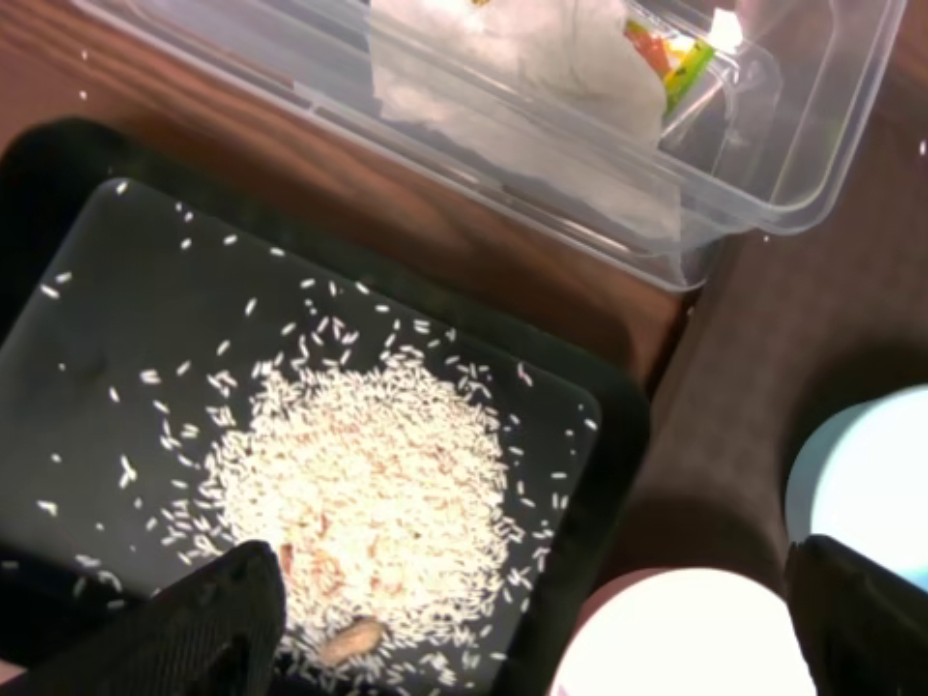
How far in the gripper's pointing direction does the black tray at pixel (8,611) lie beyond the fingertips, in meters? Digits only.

0.102

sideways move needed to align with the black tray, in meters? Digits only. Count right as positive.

-0.204

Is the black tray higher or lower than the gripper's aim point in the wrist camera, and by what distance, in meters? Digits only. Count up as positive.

-0.127

